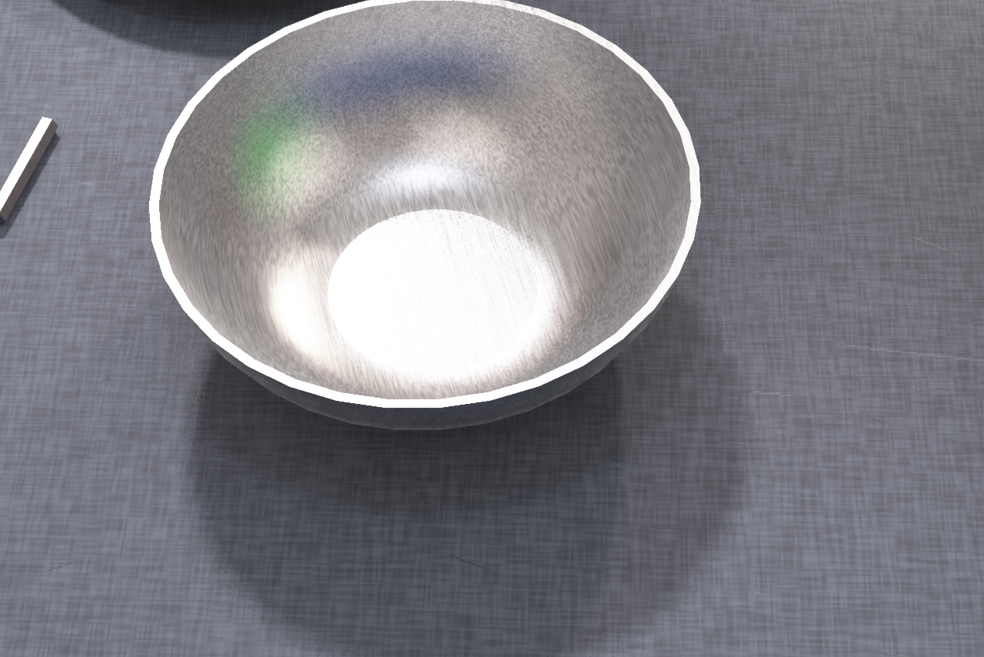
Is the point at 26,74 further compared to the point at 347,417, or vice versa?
the point at 26,74

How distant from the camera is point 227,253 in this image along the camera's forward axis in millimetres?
751

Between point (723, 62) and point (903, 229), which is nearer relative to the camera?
point (903, 229)

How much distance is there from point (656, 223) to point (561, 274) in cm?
4.0

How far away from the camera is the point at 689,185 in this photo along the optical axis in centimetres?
71.9

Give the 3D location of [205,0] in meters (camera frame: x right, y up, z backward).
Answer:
(-0.106, 0.121, -0.855)

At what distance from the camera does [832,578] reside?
693 mm

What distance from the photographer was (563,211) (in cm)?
77.3

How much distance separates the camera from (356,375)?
0.74 metres

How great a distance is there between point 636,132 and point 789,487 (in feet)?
0.42

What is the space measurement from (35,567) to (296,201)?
154 mm

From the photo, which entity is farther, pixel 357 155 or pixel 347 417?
pixel 357 155

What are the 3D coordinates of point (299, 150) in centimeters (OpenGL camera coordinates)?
(-6.5, 6.0, -77.9)

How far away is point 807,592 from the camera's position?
0.69m

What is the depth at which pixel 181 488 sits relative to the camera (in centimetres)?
72.0

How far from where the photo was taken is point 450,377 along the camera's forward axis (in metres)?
0.74

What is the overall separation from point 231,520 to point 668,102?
0.629 feet
